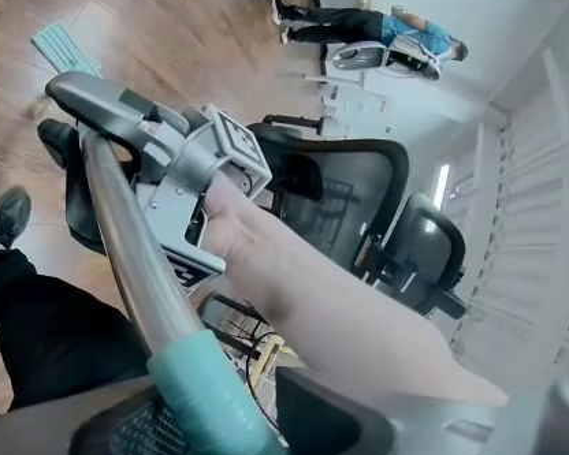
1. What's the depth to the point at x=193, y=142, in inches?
6.1in
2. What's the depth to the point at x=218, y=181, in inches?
7.1in
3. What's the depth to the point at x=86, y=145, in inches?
3.9in
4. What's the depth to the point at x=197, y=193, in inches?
6.3in
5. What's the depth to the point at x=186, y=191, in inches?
6.1in
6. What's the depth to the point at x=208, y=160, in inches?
6.3in
